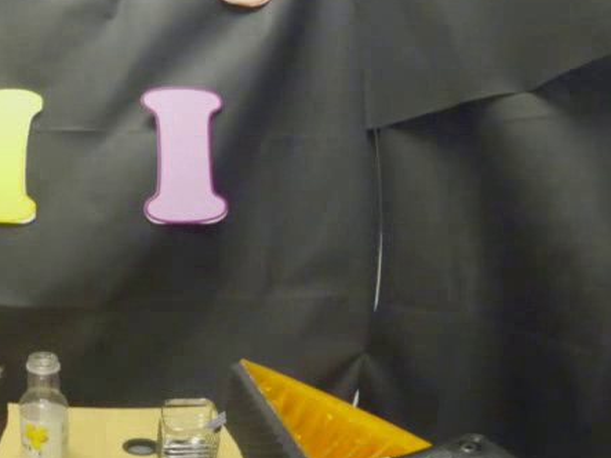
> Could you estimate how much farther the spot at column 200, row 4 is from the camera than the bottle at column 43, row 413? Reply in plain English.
Estimated 44.9cm.
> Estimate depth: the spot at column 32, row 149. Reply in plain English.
Its depth is about 69.1cm.
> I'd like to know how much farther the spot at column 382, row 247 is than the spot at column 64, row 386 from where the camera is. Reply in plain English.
Roughly 27.5cm.
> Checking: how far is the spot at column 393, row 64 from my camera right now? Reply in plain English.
Depth: 92.5cm.
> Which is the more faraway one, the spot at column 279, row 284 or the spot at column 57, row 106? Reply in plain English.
The spot at column 279, row 284 is further.
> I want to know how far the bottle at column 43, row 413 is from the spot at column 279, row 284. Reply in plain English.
They're about 57.0cm apart.
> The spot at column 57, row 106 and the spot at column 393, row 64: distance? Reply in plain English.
It's about 72.8cm.
